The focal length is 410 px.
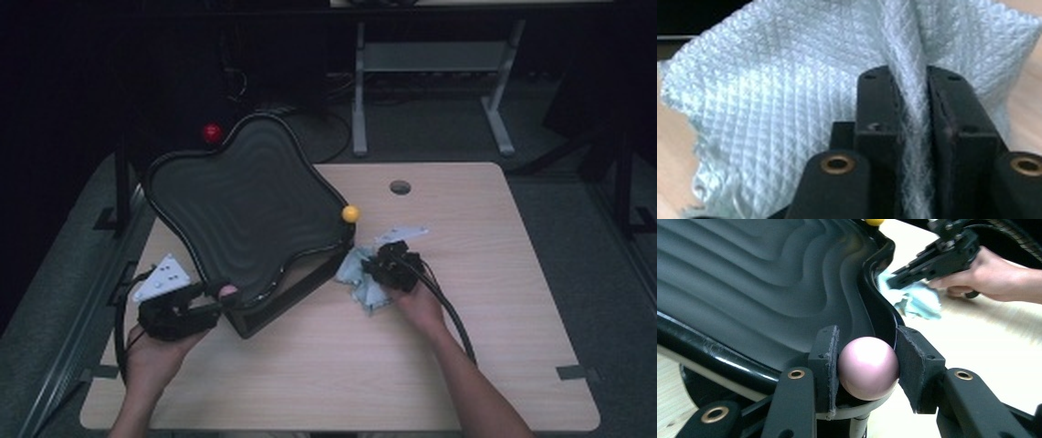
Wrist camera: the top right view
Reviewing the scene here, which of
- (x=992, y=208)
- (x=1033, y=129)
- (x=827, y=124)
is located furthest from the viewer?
(x=1033, y=129)

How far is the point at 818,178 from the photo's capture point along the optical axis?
6.6 centimetres

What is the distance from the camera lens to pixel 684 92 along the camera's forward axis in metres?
0.103

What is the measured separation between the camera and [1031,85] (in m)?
0.128

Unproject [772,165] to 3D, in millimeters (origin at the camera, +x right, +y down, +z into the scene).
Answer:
(-17, 12, 95)

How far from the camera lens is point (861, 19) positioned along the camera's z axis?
100 millimetres

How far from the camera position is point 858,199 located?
62 mm

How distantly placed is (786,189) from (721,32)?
0.041 metres

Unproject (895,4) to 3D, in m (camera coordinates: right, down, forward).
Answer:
(0.011, -0.025, 0.095)

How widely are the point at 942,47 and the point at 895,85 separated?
0.019 meters

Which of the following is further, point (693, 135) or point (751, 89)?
point (693, 135)

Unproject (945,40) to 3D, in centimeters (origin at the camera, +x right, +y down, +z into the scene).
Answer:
(2.5, -1.8, 10.1)

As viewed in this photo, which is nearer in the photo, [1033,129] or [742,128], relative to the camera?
[742,128]

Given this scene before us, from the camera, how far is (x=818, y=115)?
0.098 m

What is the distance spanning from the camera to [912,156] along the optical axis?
0.280 ft

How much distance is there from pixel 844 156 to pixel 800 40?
0.041m

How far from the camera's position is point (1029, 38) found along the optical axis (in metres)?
0.100

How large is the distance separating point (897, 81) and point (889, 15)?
0.052 ft

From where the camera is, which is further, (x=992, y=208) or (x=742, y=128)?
(x=742, y=128)

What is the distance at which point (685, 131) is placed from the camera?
0.438 ft

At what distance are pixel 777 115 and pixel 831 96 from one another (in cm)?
1.4

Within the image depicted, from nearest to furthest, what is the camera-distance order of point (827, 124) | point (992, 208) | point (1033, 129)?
point (992, 208), point (827, 124), point (1033, 129)
